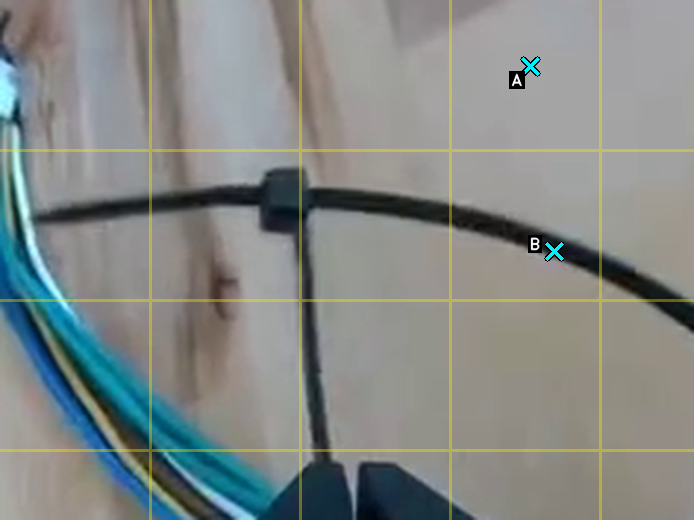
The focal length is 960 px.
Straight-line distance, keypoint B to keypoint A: 38 millimeters.
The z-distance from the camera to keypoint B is 168 millimeters.
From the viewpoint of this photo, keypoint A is 184 millimeters away.
